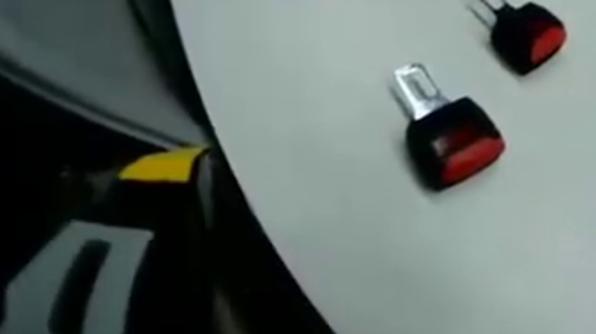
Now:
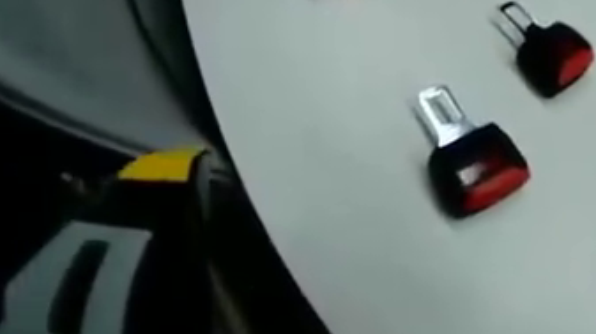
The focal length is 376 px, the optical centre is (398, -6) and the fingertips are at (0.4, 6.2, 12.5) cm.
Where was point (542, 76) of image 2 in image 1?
[515, 55]
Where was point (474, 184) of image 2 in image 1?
[449, 154]
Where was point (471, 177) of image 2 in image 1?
[444, 146]
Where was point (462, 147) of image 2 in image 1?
[437, 119]
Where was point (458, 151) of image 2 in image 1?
[433, 123]
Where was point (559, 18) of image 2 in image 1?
out of view
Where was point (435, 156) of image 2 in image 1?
[412, 129]
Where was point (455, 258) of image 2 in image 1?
[435, 234]
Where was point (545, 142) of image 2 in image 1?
[520, 116]
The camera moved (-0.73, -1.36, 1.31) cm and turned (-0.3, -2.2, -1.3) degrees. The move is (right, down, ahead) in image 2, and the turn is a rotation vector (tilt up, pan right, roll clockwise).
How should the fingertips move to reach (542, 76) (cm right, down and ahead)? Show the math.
Same point in image 1: (515, 55)
Lens distortion: too large to triangulate
Depth by eye ≈ 25.6 cm
Right of the camera ≈ 10.5 cm
Down from the camera ≈ 6.0 cm
From the fingertips = (right, down, depth) - fingertips = (10.5, 6.0, 25.6) - (0.4, 6.2, 12.5) = (10.1, -0.2, 13.1) cm
Would closing now pinch that exact spot? no
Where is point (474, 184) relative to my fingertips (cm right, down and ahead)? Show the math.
Same point in image 1: (449, 154)
Lens distortion: too large to triangulate
Depth by eye ≈ 18.7 cm
Right of the camera ≈ 4.3 cm
Down from the camera ≈ 10.6 cm
From the fingertips = (right, down, depth) - fingertips = (4.3, 10.6, 18.7) - (0.4, 6.2, 12.5) = (3.9, 4.4, 6.2) cm
Would closing now pinch that exact spot? no
